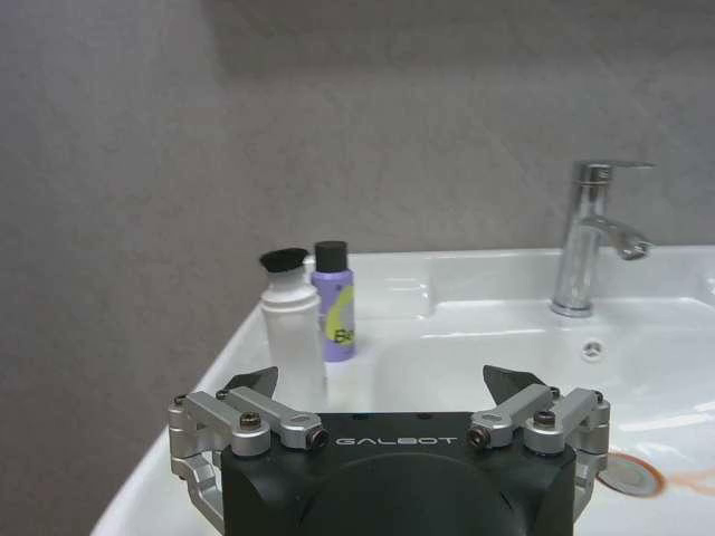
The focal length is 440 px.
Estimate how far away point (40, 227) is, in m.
0.615
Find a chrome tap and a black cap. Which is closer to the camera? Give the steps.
Chrome tap: at (585, 240), depth ≈ 51.7 cm
Black cap: at (284, 260), depth ≈ 28.1 cm
Comparison: 28.1 < 51.7
Answer: black cap
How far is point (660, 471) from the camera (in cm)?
45.9
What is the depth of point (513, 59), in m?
0.547
